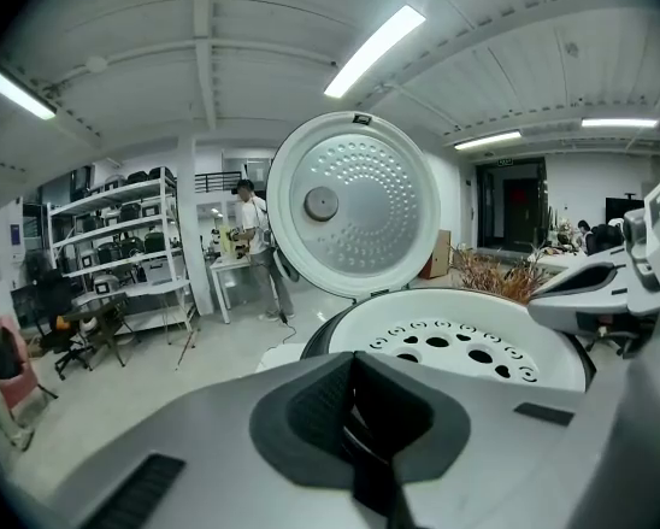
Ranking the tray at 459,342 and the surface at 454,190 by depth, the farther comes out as the surface at 454,190.
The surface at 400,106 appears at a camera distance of 6.7 feet.
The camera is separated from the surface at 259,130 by 7.9 feet.
